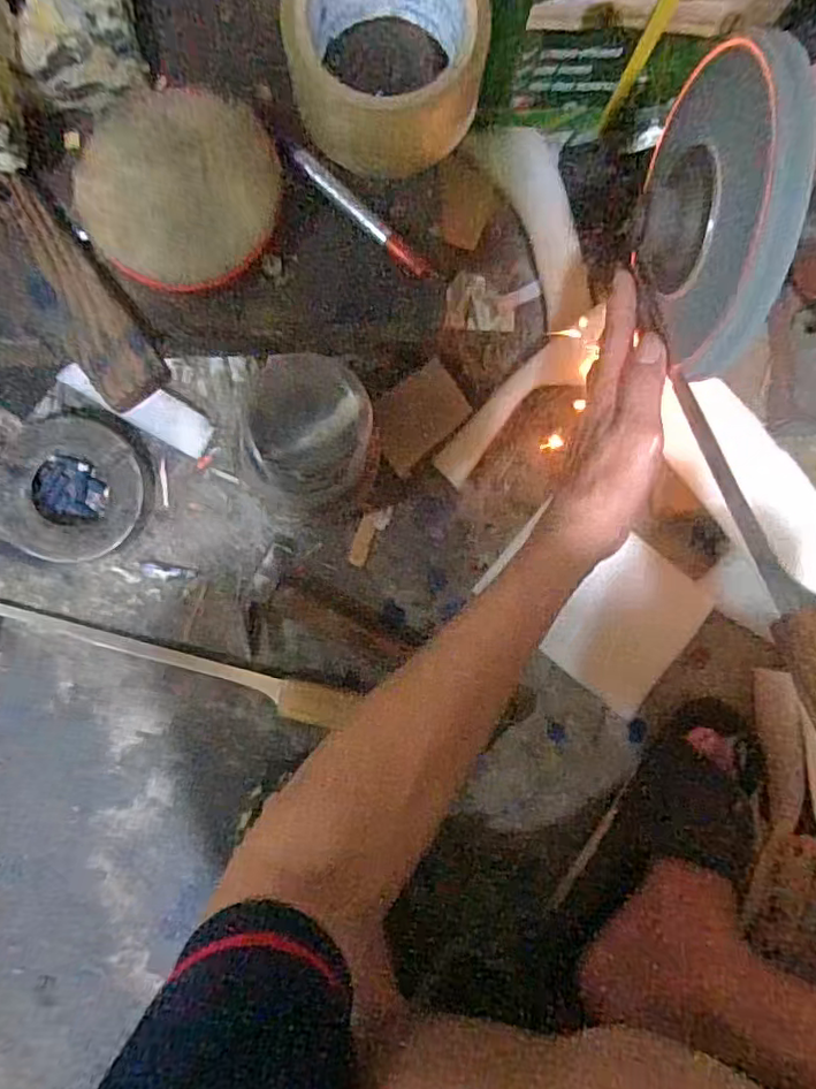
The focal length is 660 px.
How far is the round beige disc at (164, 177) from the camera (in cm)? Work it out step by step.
Edges: (72, 189), (283, 189)
Real size ≈ 10.8 cm
Apparent size = 283 - 72 = 211 px
Depth = focal length * real size / apparent size = 660 * 10.8 / 211 = 33.8 cm
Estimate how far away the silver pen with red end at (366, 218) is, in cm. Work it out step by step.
Edges: (279, 139), (430, 277)
Real size ≈ 11.0 cm
Apparent size = sqrt((430 - 279)^2 + (277 - 139)^2) = 205 px
Depth = focal length * real size / apparent size = 660 * 11.0 / 205 = 35.4 cm
